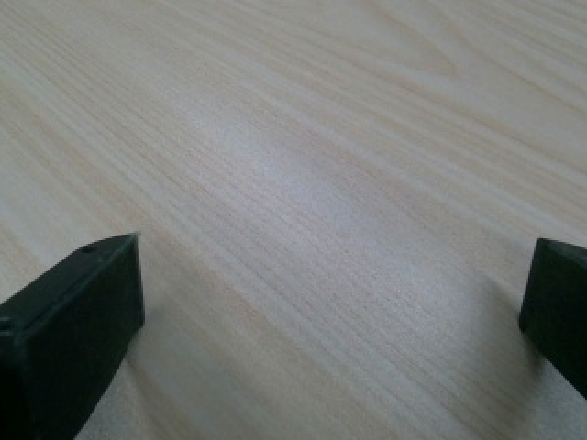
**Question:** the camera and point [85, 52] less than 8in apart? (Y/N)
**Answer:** Y

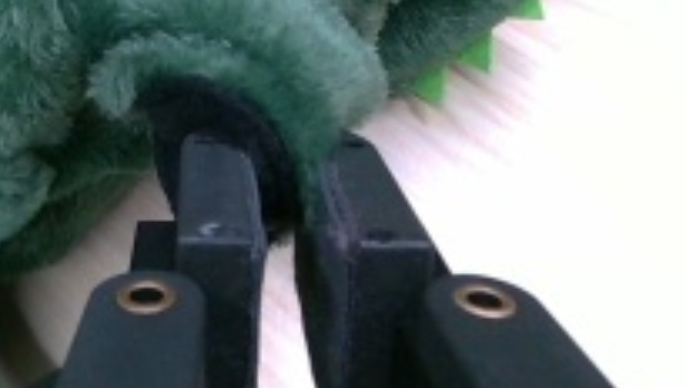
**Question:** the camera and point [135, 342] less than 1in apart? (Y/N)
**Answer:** N

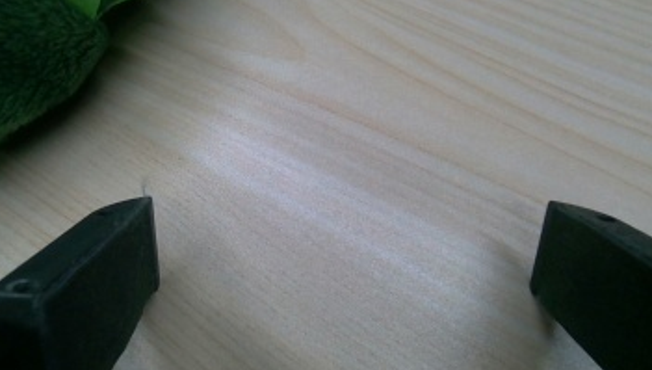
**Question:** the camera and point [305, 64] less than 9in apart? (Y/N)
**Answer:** Y

